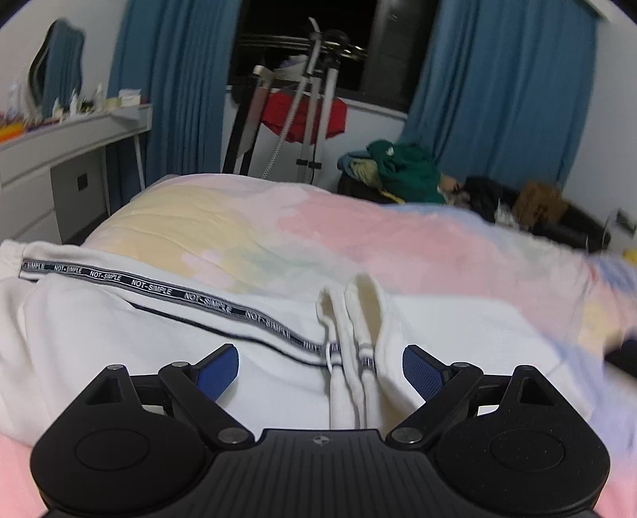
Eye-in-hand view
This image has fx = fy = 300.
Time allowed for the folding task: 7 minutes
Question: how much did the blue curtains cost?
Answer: can't tell from a photo

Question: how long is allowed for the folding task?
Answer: The folding task is allowed 7 minutes.

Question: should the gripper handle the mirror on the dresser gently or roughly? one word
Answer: Gently

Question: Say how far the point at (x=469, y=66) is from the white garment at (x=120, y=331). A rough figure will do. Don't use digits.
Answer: Two hundred centimetres.

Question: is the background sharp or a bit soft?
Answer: a bit soft

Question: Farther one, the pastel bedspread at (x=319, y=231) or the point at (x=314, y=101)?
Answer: The point at (x=314, y=101).

